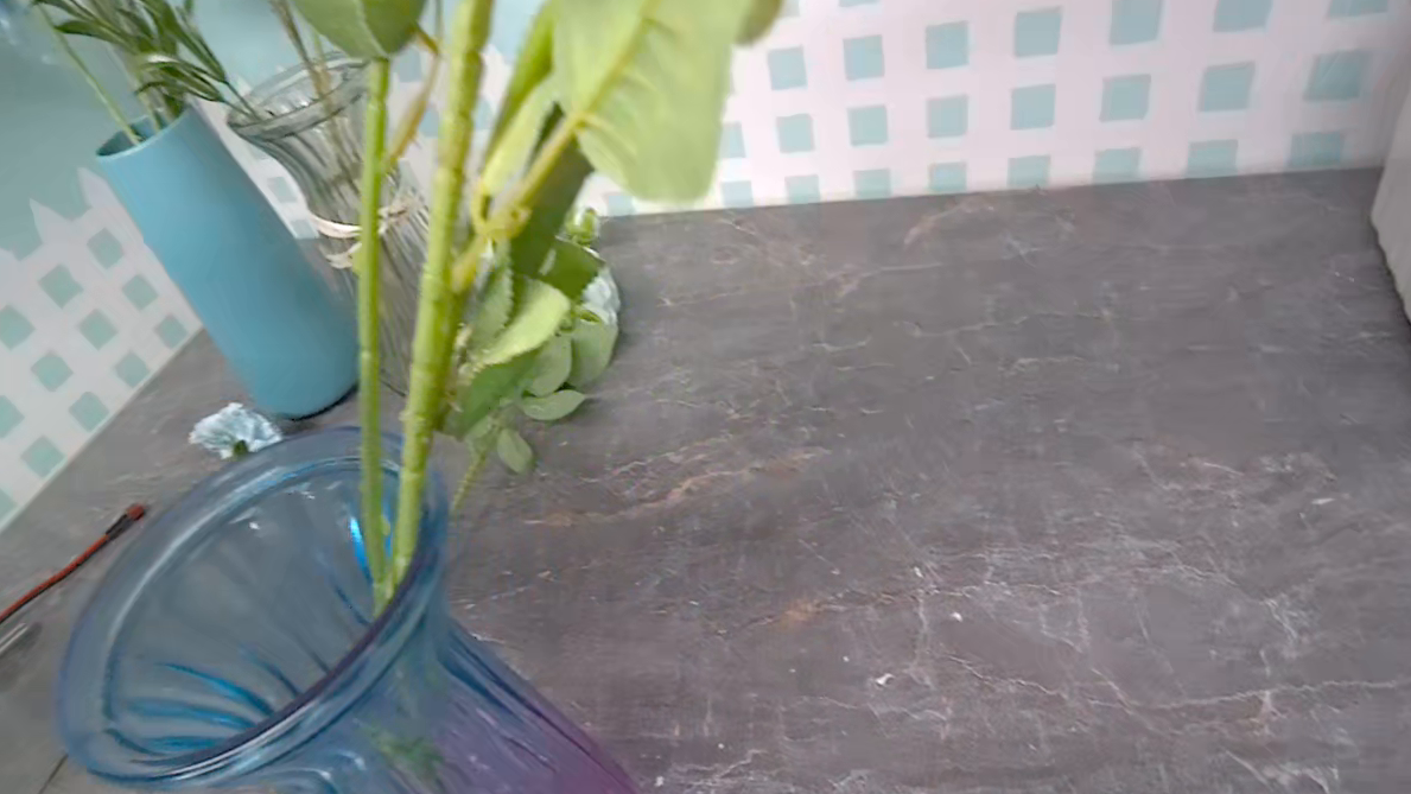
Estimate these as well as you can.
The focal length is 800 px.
depth of the purple-blue vase @ (236,674):
22.6 cm
the teal vase @ (243,270) grasp width:
8.4 cm
